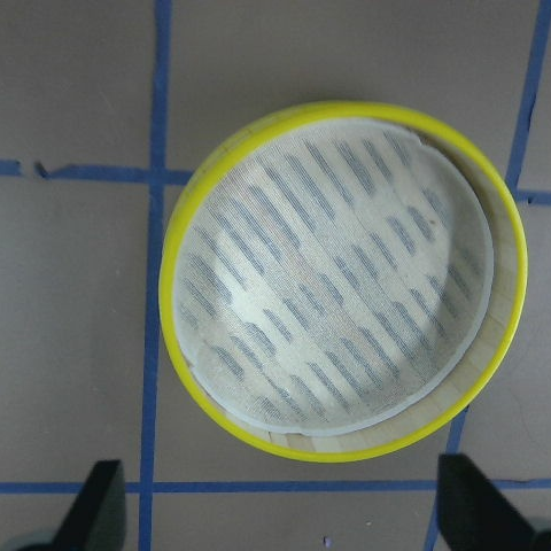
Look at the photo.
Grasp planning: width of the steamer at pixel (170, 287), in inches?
Around 8.8 inches
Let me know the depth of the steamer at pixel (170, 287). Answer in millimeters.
Around 298 millimeters
